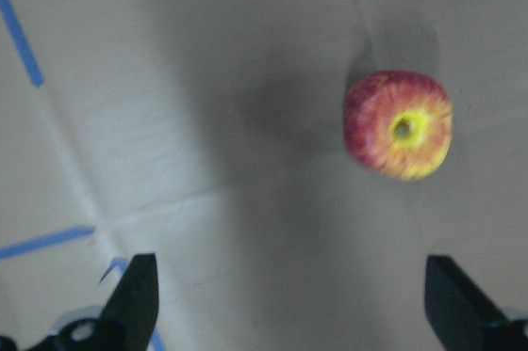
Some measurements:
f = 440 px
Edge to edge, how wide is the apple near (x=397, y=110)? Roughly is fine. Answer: Around 6 cm
